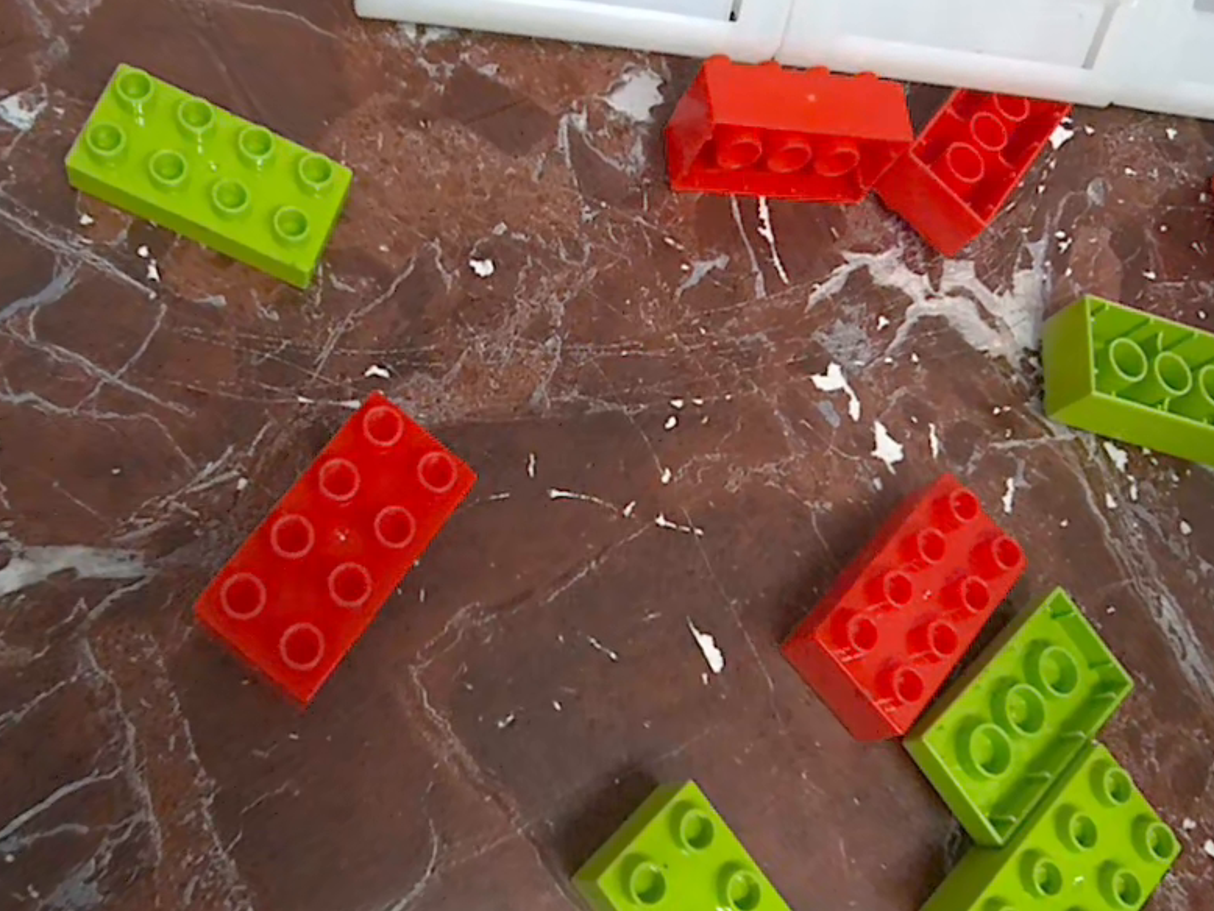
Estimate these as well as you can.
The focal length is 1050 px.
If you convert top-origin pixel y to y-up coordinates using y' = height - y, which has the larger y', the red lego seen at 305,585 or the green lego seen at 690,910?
the red lego
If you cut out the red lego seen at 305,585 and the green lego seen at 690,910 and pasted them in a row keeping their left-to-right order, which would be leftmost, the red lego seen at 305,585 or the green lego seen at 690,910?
the red lego
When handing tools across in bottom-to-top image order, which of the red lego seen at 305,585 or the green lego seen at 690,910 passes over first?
the green lego
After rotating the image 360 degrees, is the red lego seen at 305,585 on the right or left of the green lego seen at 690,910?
left
